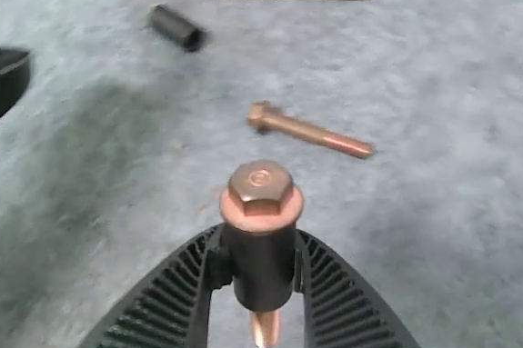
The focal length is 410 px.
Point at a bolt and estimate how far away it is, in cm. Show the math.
Position in the image: (264, 118)
Endpoints: (249, 110), (363, 158)
Apparent span = √((363 - 249)² + (158 - 110)²) = 124 px
True span ≈ 7.2 cm
Depth = focal length · true span / apparent span = 410 · 7.2 / 124 = 23.8 cm
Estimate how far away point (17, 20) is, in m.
0.295
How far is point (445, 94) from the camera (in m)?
0.253
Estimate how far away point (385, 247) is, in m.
0.222
